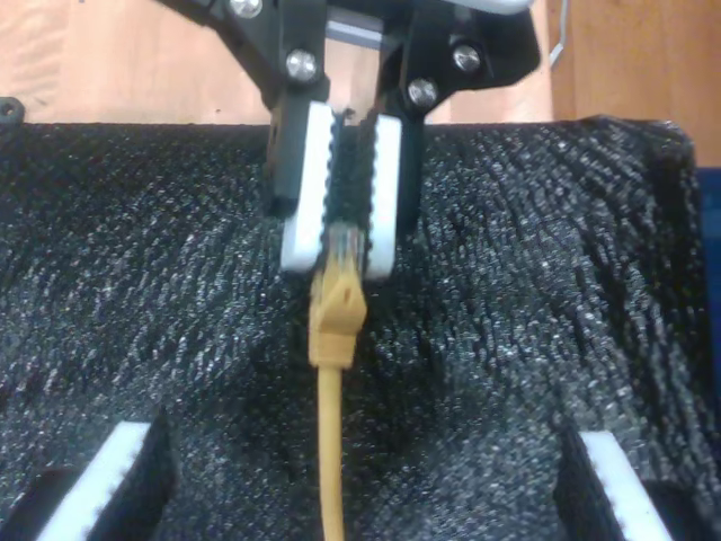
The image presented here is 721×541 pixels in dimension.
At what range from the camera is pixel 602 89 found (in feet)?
5.188

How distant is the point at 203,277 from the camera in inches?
18.44

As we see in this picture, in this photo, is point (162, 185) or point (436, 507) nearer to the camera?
point (436, 507)

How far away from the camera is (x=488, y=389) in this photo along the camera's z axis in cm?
45.3

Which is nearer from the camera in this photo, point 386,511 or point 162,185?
point 386,511

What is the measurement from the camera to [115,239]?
0.474 metres

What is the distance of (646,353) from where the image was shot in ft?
1.492

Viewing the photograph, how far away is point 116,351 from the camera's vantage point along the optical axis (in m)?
0.458

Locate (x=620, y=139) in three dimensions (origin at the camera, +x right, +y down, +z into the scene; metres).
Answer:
(0.179, -0.092, 0.492)

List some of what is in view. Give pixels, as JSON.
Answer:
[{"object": "clear plug", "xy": [344, 251]}]

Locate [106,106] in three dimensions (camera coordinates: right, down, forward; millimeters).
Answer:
(-229, -141, 605)

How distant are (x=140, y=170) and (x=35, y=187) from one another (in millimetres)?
73

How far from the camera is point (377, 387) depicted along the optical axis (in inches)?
17.81

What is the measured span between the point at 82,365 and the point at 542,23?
0.509 meters

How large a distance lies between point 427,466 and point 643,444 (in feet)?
0.455

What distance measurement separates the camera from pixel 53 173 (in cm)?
48.6

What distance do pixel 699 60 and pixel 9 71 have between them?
1.510m
